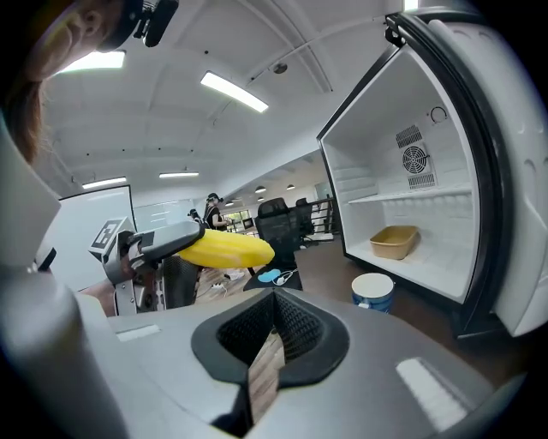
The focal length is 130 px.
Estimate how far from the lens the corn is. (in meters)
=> 0.15
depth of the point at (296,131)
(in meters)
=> 2.78
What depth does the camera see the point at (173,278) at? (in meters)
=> 0.15
